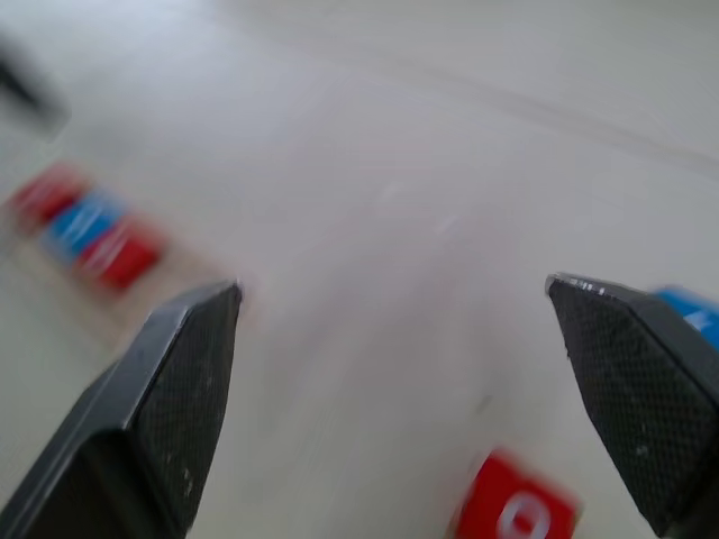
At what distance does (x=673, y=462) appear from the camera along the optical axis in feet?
0.204

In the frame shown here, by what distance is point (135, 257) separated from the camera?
0.208 m

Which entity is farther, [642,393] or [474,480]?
[474,480]

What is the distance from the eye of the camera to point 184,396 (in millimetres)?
68

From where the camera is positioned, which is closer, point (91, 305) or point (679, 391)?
point (679, 391)

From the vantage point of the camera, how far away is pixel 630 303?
0.072m

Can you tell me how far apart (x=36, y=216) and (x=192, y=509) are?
23.4cm

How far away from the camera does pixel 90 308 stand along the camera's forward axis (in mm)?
203

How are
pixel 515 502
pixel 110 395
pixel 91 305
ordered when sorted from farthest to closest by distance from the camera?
pixel 91 305
pixel 515 502
pixel 110 395

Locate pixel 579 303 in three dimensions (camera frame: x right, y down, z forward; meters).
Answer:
(0.045, 0.007, 0.087)

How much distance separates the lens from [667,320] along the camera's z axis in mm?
68

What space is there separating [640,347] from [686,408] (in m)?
0.011

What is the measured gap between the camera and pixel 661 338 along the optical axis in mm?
66

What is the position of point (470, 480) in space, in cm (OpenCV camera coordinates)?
(3.4, 6.2, 13.0)

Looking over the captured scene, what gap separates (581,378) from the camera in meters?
0.088

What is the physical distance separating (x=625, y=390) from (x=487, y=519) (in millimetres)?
69

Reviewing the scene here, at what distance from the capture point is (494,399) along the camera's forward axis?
139 mm

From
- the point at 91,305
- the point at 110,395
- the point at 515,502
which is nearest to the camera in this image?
the point at 110,395

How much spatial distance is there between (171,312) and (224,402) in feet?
0.075

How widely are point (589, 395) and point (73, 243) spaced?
0.773ft

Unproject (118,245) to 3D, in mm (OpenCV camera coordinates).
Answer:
(-115, -11, 215)

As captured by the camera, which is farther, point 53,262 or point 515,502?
point 53,262
